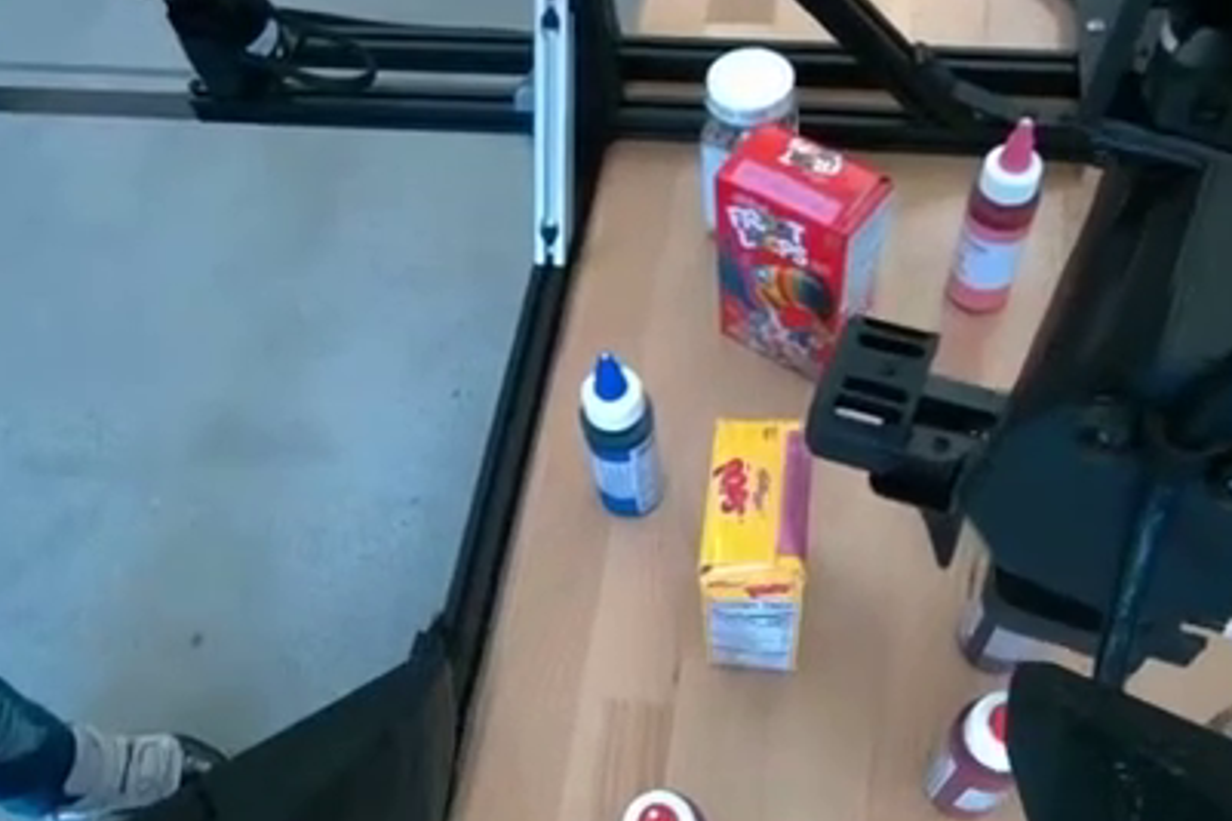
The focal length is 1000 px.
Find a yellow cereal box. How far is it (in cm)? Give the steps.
Location: (757, 490)
Edges: (701, 541), (806, 547)
Apparent size = √((806 - 701)² + (547 - 541)²) = 105 px
Actual size ≈ 3.9 cm
Depth = focal length · actual size / apparent size = 1000 · 3.9 / 105 = 37.1 cm
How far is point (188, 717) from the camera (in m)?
1.408
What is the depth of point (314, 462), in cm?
157.1
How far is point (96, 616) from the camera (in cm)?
148.7
